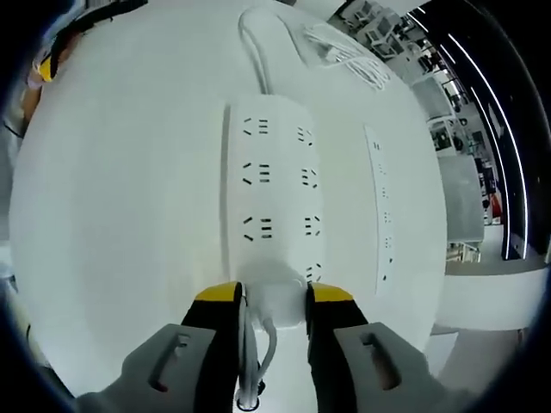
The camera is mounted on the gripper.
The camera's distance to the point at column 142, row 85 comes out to 13.4 centimetres.
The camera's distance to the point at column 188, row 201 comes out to 15.0 centimetres.
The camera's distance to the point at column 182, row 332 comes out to 5.4 centimetres.
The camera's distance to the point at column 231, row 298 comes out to 8.3 centimetres.
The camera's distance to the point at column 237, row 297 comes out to 8.4 centimetres.
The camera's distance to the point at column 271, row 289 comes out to 9.5 centimetres.
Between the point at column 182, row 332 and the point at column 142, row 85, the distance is 23.7 centimetres.
